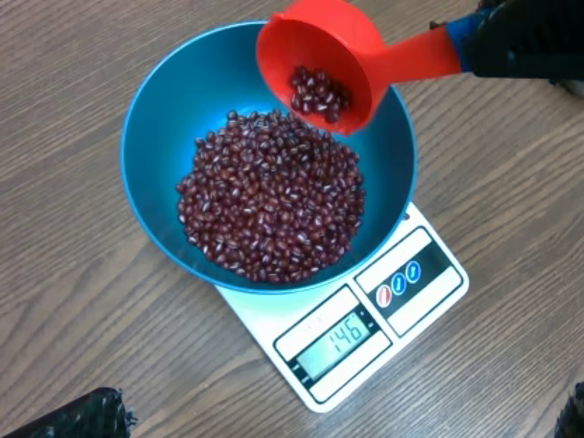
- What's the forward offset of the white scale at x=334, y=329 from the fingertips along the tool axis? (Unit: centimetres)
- 19.6cm
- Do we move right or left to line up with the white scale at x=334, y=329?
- left
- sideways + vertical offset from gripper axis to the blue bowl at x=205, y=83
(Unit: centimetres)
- left by 9.4cm and up by 4.2cm
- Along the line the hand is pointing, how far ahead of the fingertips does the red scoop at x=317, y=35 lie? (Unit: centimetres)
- 14.6cm
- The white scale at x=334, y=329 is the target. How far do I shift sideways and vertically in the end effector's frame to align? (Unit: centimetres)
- left by 1.0cm and down by 11.7cm
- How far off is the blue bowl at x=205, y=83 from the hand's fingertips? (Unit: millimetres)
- 263mm
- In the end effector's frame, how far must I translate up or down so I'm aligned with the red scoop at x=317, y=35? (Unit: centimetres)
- up by 7.1cm
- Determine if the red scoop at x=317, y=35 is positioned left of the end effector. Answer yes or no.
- yes
